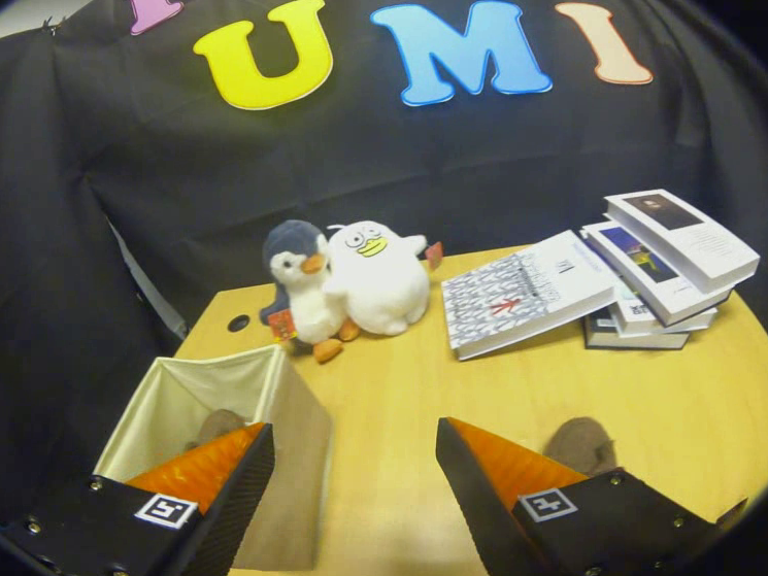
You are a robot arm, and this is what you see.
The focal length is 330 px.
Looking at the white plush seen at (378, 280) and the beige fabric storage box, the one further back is the white plush.
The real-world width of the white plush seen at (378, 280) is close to 5.8 inches.
